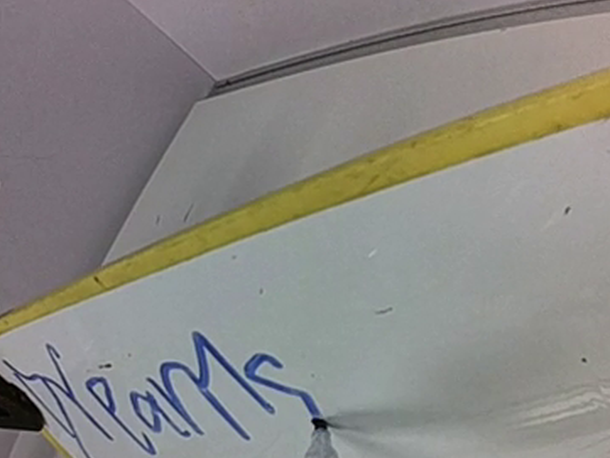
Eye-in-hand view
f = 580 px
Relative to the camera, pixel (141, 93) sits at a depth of 77.2 centimetres.
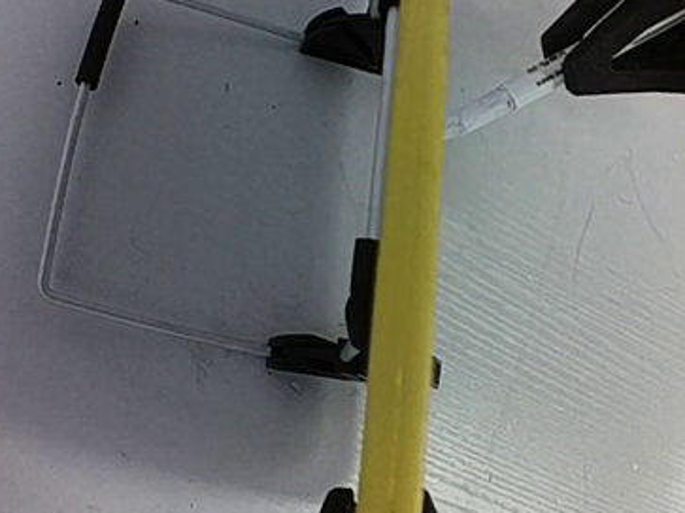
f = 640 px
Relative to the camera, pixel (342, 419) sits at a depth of 27.2 centimetres.
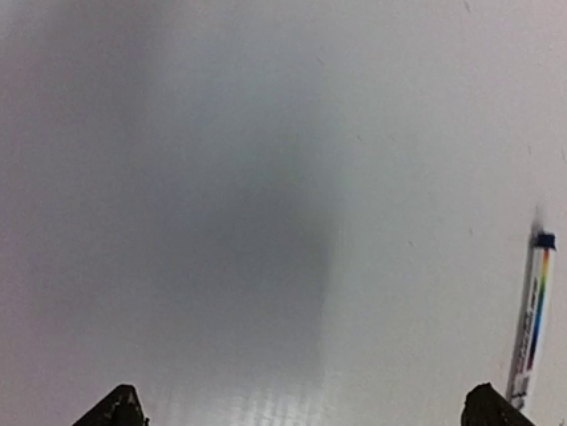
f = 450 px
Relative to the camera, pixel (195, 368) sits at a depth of 16.9 centimetres.
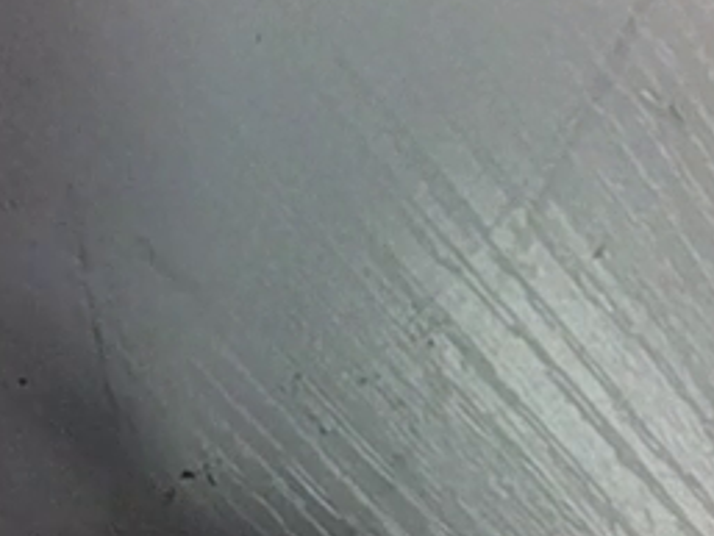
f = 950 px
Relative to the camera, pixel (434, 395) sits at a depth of 9.6 centimetres.
